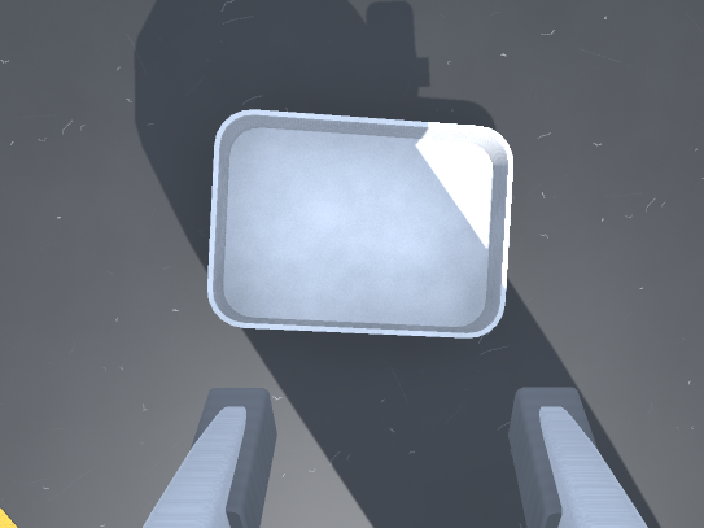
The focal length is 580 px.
The tray at pixel 359,225 is how far from the camera (centimetres)?
Answer:
27.8
Depth reading at point 573,164 (centimetres)?
Answer:
28.4
Report the depth value at point 0,414. In centimetres, please.
Answer:
27.6
Is point 560,131 out past 15 cm from the camera? Return a boolean.
Answer:
true
Check whether the distance from the camera to point 92,497 is below 50 cm. Return a boolean.
Answer:
true
How much distance separates the camera from point 663,348 (centimetres)?
Answer:
28.6
What depth does the camera see point 195,113 at (centimetres)?
Answer:
27.8
